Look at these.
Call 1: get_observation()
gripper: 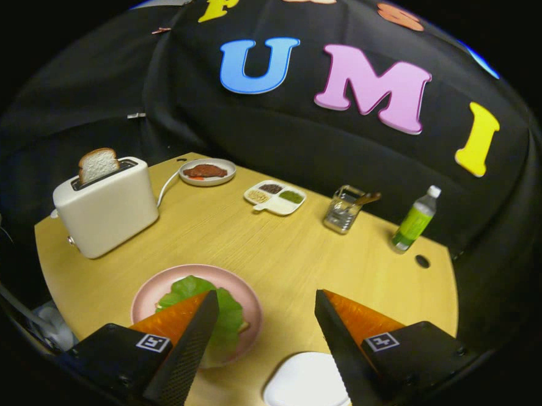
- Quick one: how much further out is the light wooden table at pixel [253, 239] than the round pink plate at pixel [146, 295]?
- Around 0.179 m, I think.
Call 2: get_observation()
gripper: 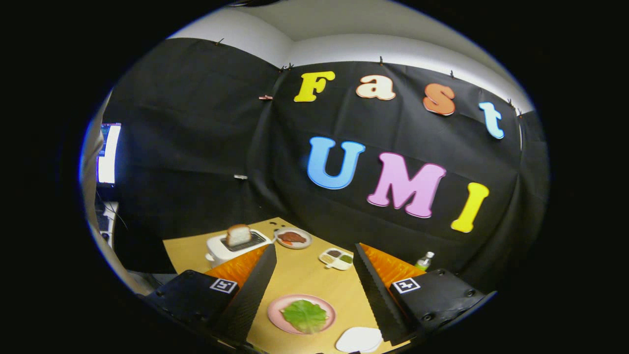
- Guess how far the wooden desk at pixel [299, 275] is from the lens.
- I'd estimate 0.515 m.
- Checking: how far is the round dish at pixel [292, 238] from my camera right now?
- Somewhere near 0.762 m.
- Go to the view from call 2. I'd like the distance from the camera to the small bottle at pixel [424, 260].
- Its depth is about 0.478 m.
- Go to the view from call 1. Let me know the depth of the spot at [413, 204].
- 0.389 m from the camera.
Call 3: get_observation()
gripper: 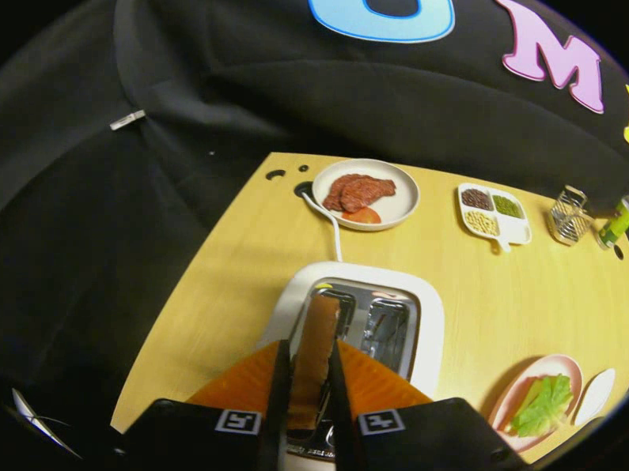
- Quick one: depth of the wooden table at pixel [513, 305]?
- The depth is 0.293 m.
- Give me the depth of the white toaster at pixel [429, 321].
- About 0.152 m from the camera.
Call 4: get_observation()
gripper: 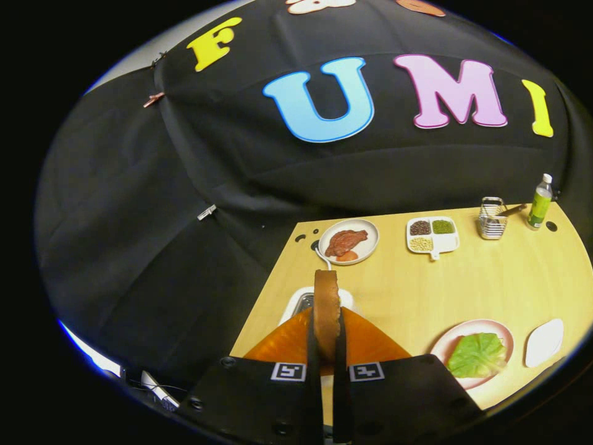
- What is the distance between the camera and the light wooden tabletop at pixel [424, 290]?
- Around 0.379 m.
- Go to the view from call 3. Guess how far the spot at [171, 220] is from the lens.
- Depth: 0.692 m.
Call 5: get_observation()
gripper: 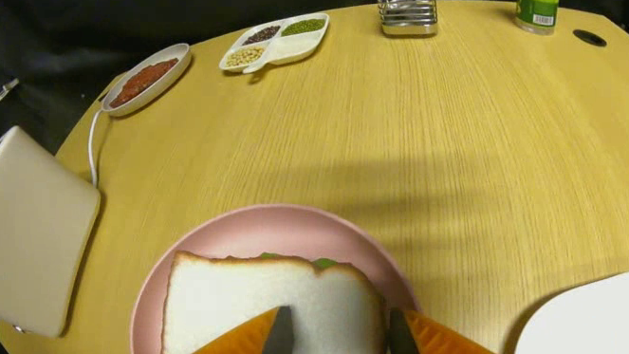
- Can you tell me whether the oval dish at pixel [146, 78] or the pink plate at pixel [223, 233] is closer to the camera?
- The pink plate, by the look of it.
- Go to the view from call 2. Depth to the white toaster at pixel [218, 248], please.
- Approximately 0.354 m.
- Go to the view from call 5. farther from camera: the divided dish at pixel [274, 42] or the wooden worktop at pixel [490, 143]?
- The divided dish, by depth.
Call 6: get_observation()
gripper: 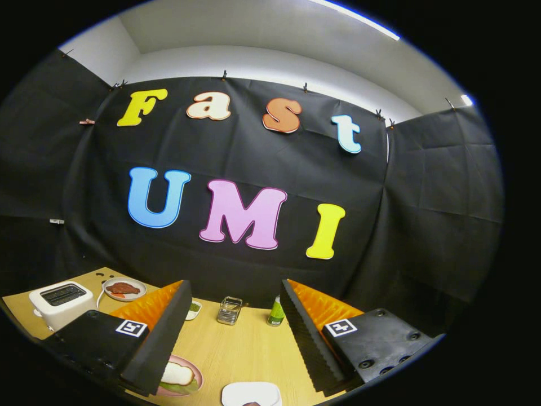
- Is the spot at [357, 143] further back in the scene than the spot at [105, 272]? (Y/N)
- Y.
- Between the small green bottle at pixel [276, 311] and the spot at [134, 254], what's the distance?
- Approximately 0.711 m.
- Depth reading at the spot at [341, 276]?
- Close to 0.841 m.
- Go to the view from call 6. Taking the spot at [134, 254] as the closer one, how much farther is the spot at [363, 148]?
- It's 0.238 m farther away.
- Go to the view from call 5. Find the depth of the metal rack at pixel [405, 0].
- The depth is 0.321 m.
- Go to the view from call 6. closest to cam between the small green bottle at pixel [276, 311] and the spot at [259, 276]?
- It looks like the small green bottle at pixel [276, 311] is nearer.
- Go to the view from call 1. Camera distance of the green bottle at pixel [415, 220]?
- 0.375 m or so.
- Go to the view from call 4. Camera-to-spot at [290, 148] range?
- The spot at [290, 148] sits about 0.657 m away.
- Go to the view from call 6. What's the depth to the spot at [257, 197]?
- Looks like 0.791 m.
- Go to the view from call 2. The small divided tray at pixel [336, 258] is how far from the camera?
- Close to 0.662 m.
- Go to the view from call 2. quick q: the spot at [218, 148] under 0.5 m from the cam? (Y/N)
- N.
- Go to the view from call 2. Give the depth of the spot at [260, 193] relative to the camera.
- Close to 1.098 m.
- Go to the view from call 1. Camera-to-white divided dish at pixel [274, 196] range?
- Approximately 0.561 m.
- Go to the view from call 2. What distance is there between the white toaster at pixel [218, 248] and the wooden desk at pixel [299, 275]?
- Approximately 0.326 m.
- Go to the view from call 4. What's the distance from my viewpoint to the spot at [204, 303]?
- That's 0.735 m.
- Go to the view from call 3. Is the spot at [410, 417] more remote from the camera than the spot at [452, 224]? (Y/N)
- N.
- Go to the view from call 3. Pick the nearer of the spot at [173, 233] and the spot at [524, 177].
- That's the spot at [524, 177].
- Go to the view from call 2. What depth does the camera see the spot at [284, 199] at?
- Estimated at 1.045 m.
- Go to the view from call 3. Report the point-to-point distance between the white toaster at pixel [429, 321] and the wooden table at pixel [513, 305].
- Roughly 0.269 m in a straight line.
